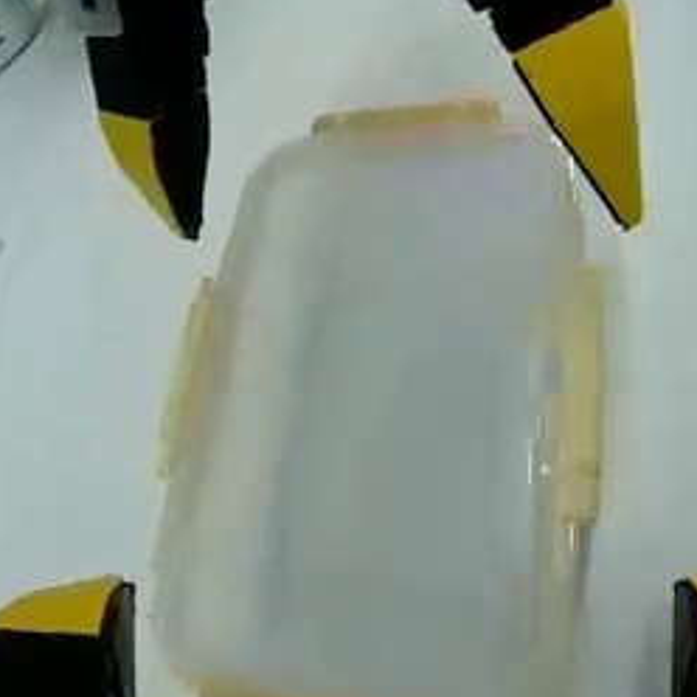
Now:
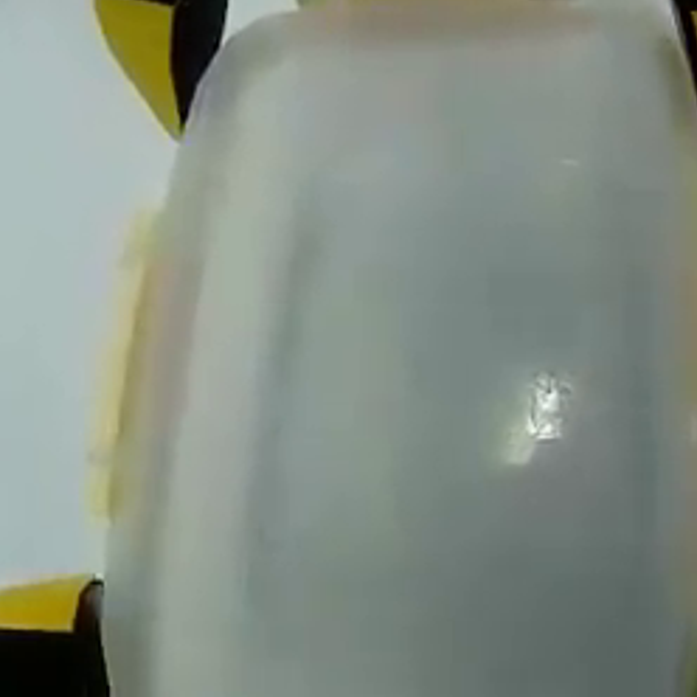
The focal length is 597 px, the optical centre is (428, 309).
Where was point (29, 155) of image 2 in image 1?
[90, 454]
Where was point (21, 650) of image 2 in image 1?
on the gripper
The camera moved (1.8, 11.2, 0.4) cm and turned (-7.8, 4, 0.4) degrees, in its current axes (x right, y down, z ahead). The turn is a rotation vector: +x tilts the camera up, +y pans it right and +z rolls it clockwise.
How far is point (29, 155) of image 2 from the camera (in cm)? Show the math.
In image 1: (90, 454)
Lens distortion: too large to triangulate
Depth by eye ~ 23.7 cm
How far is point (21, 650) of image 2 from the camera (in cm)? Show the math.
In image 1: it moves with the camera, so can't triangulate
Depth by eye ~ 6.1 cm
